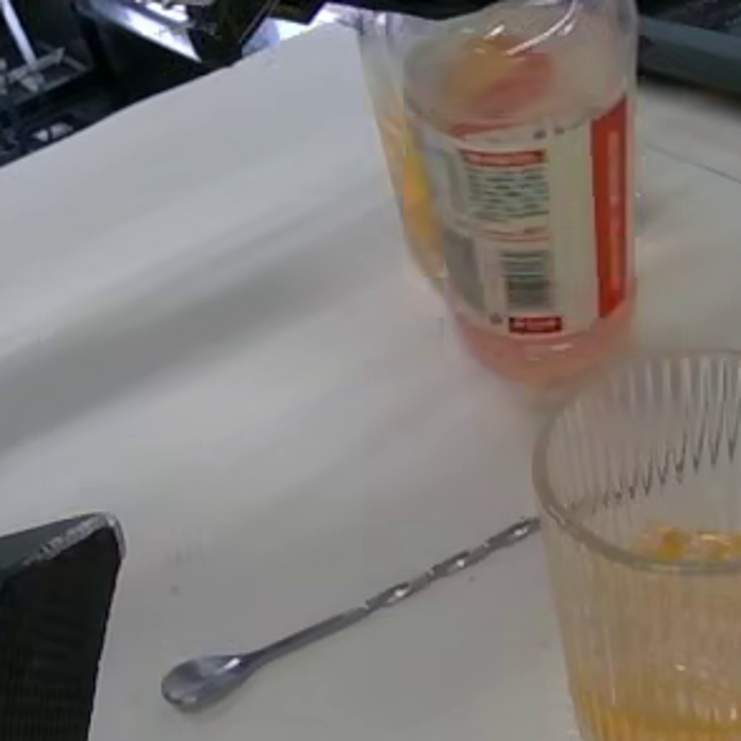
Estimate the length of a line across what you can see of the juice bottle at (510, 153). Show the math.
Real span ≈ 6.9 cm
Opposite edges: (419, 153), (631, 153)
Apparent span = 631 − 419 = 212 px
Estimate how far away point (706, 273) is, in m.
0.403
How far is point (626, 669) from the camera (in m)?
0.213
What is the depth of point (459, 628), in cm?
30.1
